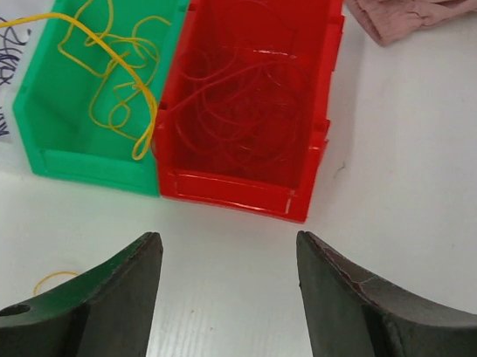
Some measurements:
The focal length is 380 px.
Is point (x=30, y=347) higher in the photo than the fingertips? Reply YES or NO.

NO

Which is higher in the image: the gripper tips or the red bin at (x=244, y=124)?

the red bin at (x=244, y=124)

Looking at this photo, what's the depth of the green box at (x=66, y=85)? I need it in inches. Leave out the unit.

13.3

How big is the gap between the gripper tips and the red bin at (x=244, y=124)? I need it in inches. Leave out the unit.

8.3

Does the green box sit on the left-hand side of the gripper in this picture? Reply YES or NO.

YES

